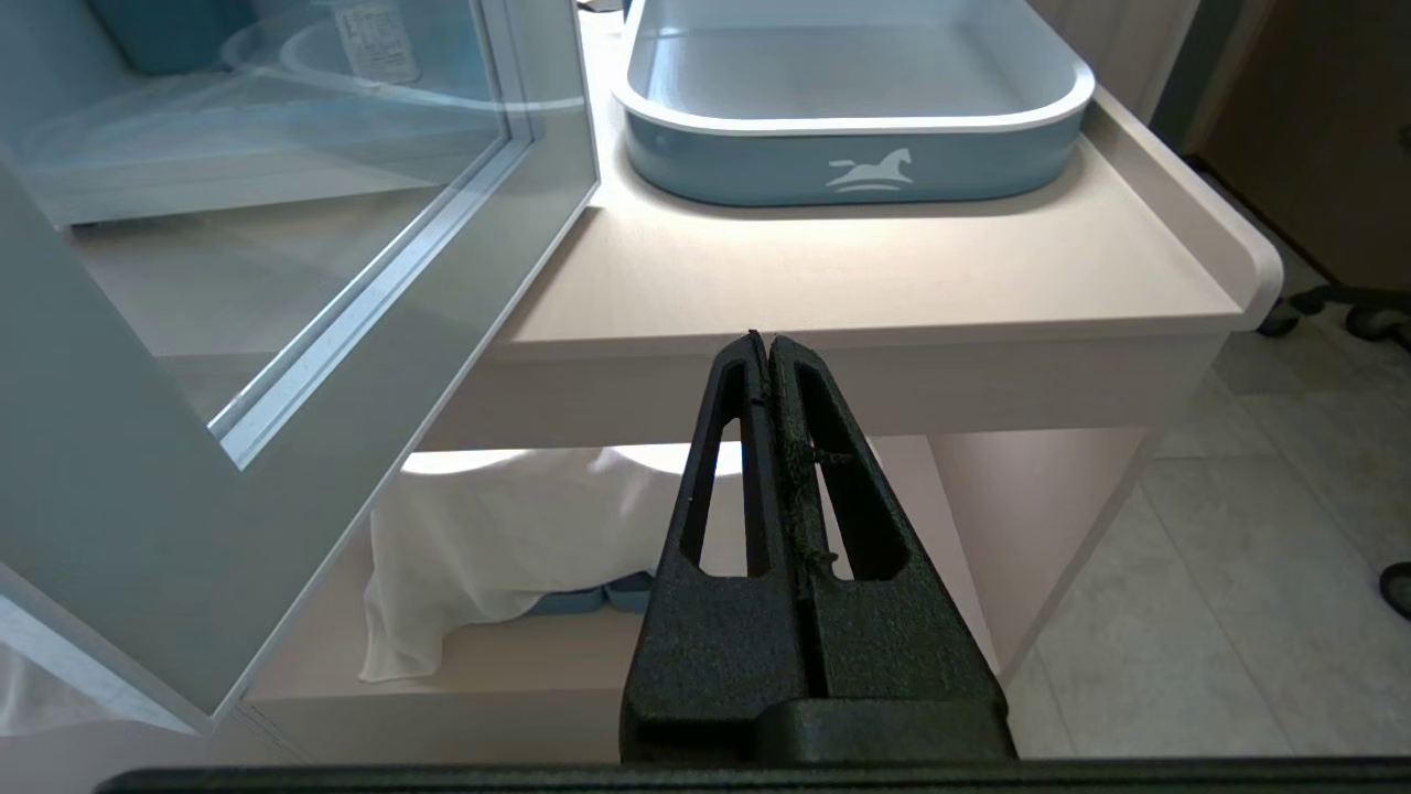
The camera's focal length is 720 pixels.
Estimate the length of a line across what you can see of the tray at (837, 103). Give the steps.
Physical size ≈ 30.8 cm
Edge pixels: (622, 103), (1087, 103)
Size in the image = 1087 - 622 = 465 px
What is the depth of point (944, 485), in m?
0.923
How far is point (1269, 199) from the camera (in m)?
1.971
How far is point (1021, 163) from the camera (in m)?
0.477
